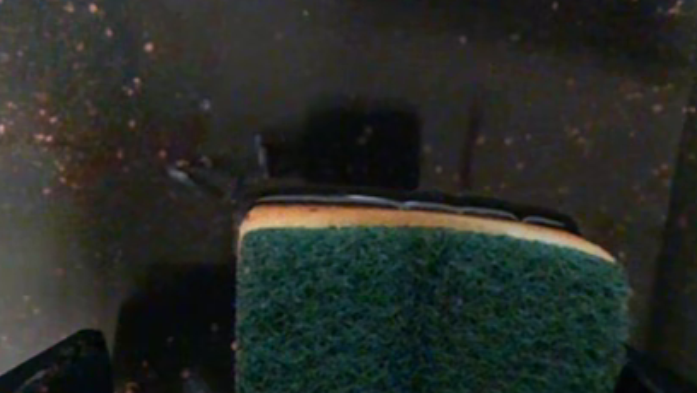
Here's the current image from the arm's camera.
Q: distance from camera to the sponge near (426, 337) (meters)?
A: 0.074 m
Q: Find the real distance, not the image one, between the point at (679, 74) and the sponge near (426, 337). (Unit: meters)
A: 0.075 m
Q: please estimate depth for the point at (667, 70)
(Unit: meters)
A: 0.105 m
